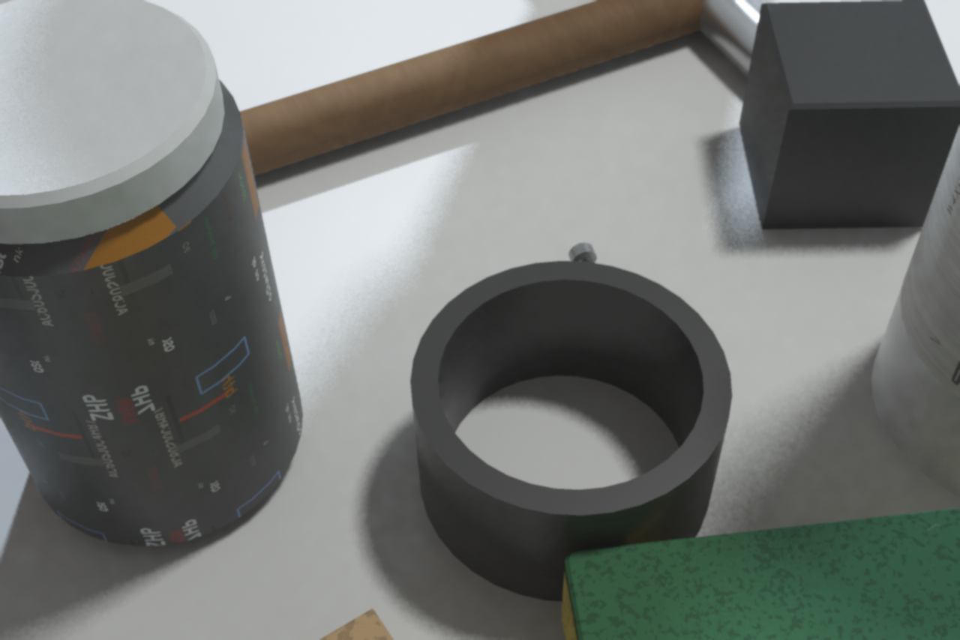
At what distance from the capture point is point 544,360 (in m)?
0.408

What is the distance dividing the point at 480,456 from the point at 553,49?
0.615 ft

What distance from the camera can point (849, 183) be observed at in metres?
0.439

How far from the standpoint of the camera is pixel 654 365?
0.389 meters

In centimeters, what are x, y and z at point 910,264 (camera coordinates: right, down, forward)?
(13.2, -1.7, 37.7)

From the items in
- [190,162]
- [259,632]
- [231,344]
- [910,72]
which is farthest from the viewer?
[910,72]

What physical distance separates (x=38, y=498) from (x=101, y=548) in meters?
0.029

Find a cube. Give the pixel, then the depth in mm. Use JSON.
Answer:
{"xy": [847, 114], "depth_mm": 414}

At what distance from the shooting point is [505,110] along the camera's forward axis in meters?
0.505

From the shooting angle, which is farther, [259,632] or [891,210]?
[891,210]

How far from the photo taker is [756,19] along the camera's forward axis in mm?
499

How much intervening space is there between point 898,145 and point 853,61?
0.033 metres

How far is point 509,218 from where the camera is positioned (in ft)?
1.522

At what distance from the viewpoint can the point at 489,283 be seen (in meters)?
0.378

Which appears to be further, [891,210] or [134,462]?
[891,210]

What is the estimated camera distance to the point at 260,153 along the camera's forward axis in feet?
1.526

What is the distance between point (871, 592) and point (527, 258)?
18.0 cm

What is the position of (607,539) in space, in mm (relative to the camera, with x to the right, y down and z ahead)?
(34, 60, 334)
